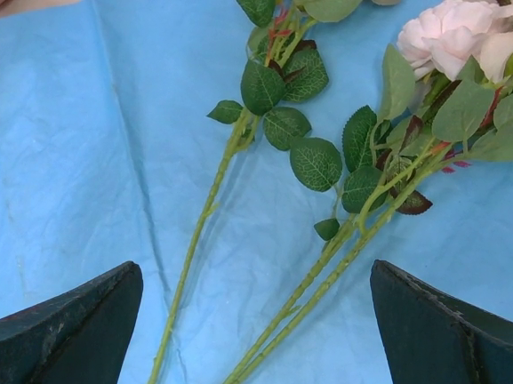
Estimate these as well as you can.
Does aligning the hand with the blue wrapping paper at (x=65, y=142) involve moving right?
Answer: no
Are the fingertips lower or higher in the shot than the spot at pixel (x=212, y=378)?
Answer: In the shot, the fingertips appear higher than the spot at pixel (x=212, y=378).
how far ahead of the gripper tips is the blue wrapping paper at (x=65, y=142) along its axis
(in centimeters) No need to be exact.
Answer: 19 centimeters ahead.
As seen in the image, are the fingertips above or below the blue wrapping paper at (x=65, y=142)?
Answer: In the image, the fingertips are below the blue wrapping paper at (x=65, y=142).
